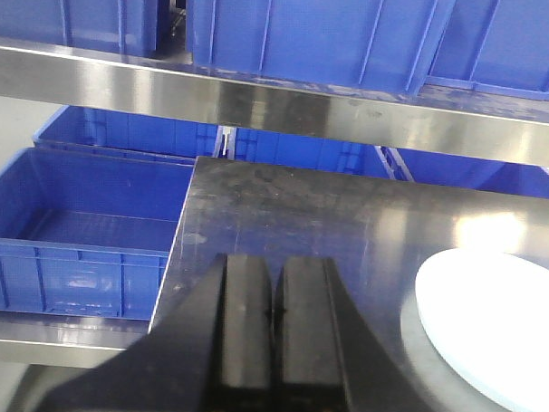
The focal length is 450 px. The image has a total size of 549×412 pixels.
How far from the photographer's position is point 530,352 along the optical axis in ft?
1.26

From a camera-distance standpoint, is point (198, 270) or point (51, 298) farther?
point (51, 298)

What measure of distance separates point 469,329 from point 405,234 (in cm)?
13.3

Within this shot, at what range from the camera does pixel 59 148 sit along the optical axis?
1.02m

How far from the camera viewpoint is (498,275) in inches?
17.65

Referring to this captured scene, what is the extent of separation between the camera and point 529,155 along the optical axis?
1.968 feet

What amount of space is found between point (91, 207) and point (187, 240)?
739 mm

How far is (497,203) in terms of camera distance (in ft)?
1.92

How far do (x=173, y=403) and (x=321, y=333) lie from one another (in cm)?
3.4

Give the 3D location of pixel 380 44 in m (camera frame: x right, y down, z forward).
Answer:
(0.134, -0.204, 0.568)

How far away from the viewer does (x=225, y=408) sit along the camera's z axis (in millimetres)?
79

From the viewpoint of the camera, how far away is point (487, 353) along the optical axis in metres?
0.38

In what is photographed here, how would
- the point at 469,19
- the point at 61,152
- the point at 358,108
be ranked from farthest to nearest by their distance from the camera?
1. the point at 61,152
2. the point at 469,19
3. the point at 358,108

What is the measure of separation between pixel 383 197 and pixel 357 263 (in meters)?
0.14

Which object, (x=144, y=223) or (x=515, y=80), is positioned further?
(x=144, y=223)

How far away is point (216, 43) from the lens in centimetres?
56.6

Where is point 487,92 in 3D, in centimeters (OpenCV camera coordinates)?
(32.6, -17.4, 69.9)

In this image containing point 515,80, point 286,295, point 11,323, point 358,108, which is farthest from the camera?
point 11,323

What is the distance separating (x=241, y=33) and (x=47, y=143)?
2.192 ft

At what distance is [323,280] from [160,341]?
0.04 m

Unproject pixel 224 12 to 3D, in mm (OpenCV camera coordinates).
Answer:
(-62, -239, 546)

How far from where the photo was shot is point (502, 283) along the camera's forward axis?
17.47 inches

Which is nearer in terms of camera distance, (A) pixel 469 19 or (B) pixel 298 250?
(B) pixel 298 250
